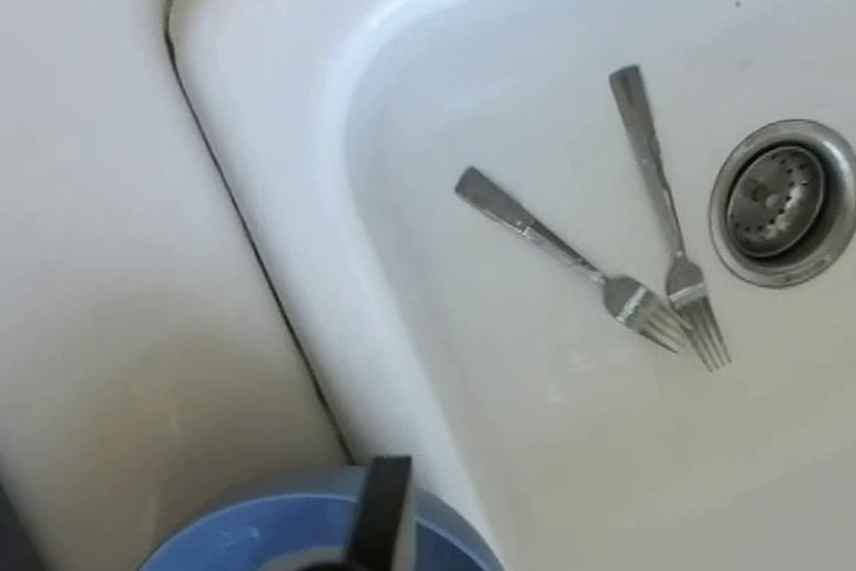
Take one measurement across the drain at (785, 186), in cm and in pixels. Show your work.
Actual span ~ 11.0 cm
Opposite edges: (785, 121), (785, 286)
Span in the image = 286 - 121 = 165 px
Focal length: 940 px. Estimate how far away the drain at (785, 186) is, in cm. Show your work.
Depth = focal length * actual span / span in the image = 940 * 11.0 / 165 = 62.7 cm
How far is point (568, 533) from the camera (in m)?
0.656
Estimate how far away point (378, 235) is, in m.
0.401
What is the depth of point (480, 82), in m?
0.562
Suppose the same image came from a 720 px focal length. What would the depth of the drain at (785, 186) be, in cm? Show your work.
Depth = focal length * actual span / span in the image = 720 * 11.0 / 165 = 48.0 cm
